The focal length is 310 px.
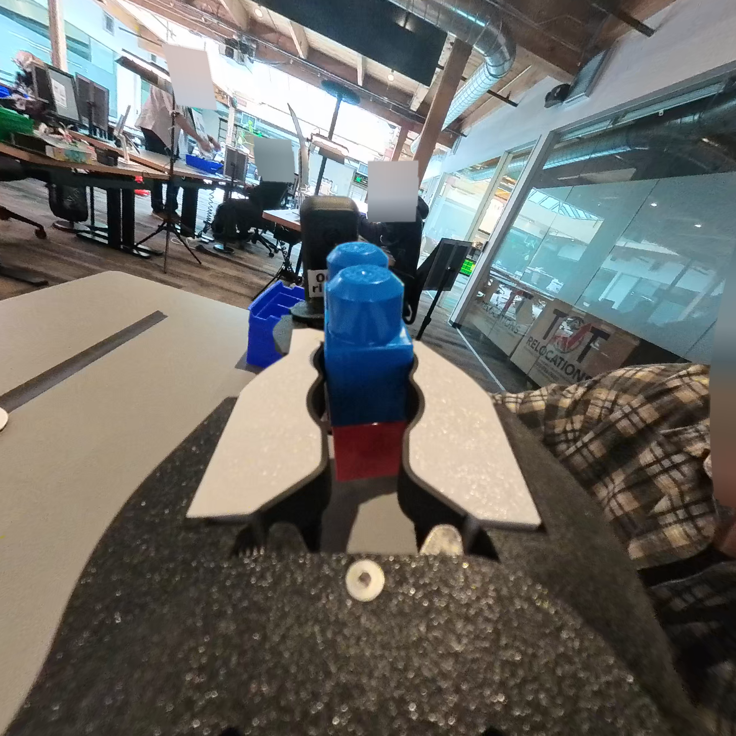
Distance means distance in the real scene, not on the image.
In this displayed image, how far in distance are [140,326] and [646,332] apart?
2.572 m

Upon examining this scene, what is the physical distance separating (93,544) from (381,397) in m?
0.283

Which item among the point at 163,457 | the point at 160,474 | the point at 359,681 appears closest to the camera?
the point at 359,681

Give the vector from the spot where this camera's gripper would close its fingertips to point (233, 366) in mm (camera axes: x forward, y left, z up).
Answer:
(370, 223, -8)

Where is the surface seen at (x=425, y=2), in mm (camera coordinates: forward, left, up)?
(2648, -491, 3131)

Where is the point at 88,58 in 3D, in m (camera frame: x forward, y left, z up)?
(4.855, 4.397, 4.861)

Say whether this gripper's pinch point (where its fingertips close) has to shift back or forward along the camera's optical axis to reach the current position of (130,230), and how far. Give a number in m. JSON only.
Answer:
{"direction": "forward", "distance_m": 2.646}

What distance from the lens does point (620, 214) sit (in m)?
2.341

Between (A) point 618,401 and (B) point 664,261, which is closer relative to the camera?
(A) point 618,401

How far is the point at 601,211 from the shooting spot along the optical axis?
2527 mm

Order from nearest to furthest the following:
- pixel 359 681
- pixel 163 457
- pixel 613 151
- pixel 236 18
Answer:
pixel 359 681 < pixel 163 457 < pixel 613 151 < pixel 236 18

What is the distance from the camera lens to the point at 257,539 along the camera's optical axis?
0.210 ft

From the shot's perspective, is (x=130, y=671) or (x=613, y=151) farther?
(x=613, y=151)

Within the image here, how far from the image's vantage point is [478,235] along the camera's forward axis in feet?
15.764

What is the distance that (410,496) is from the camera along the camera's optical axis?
7.3 cm

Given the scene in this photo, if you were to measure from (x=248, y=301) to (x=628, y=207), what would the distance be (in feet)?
10.080

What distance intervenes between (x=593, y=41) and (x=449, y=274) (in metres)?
3.206

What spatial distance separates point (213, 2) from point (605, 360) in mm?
7616

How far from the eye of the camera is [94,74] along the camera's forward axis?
16.172 feet

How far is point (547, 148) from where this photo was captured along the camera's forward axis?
11.233 ft

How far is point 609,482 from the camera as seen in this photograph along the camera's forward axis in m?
0.365

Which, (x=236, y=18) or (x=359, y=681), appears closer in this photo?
(x=359, y=681)

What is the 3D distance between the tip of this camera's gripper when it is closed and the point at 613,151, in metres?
3.655

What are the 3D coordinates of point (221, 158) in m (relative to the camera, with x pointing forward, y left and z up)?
(4.056, 1.926, 2.752)

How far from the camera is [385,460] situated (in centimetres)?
13.3

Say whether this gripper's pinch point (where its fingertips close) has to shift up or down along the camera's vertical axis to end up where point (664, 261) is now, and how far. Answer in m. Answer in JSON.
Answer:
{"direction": "up", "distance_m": 0.663}

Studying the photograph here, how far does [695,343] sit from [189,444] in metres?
2.439
